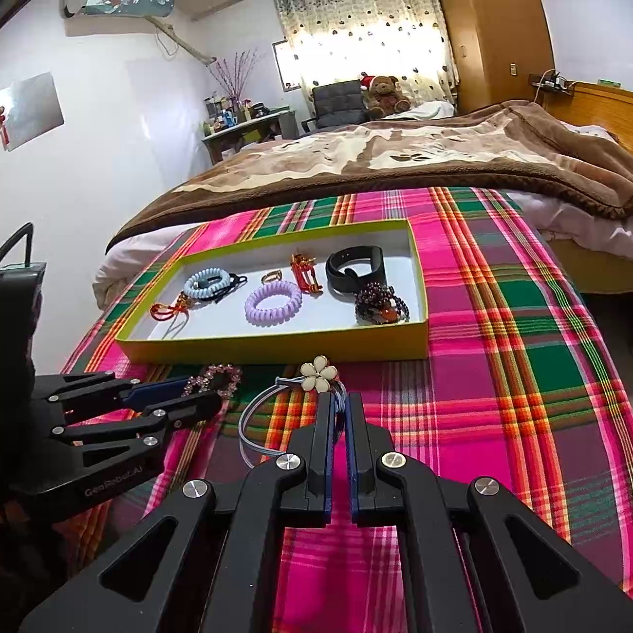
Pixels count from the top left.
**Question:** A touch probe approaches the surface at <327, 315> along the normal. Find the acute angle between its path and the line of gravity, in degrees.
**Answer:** 1

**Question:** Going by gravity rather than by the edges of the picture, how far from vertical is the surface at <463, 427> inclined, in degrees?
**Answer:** 90

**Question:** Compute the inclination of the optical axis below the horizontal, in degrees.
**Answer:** 39

